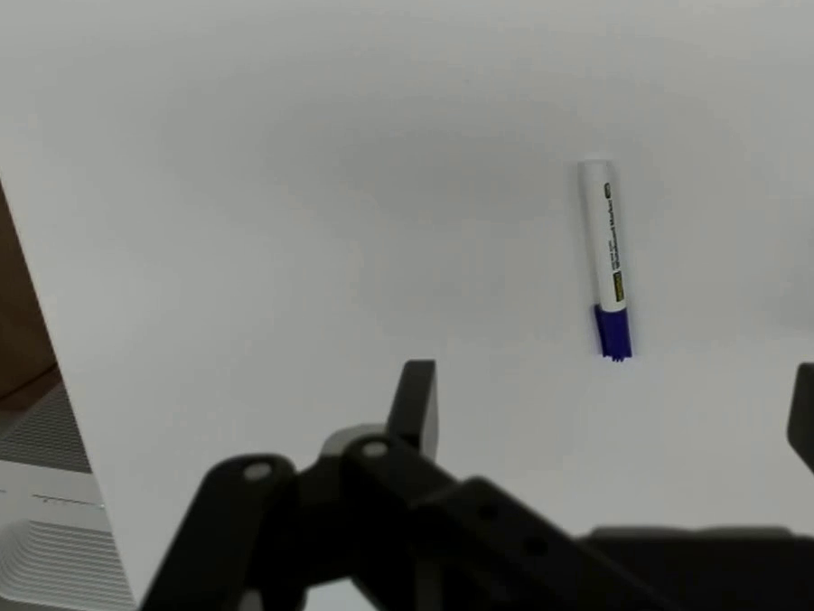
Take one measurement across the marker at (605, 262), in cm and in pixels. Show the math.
Physical span: about 13.2 cm
Edges: (595, 160), (616, 359)
Span in pixels = sqrt((616 - 595)^2 + (359 - 160)^2) = 200 px
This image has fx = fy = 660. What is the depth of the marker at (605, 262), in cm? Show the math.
Depth = focal length * physical span / span in pixels = 660 * 13.2 / 200 = 43.6 cm
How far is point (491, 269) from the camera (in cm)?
42.7
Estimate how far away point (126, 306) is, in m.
0.452
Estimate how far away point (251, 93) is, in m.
0.388
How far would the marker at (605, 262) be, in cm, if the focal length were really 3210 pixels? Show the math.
Depth = focal length * physical span / span in pixels = 3210 * 13.2 / 200 = 211.9 cm
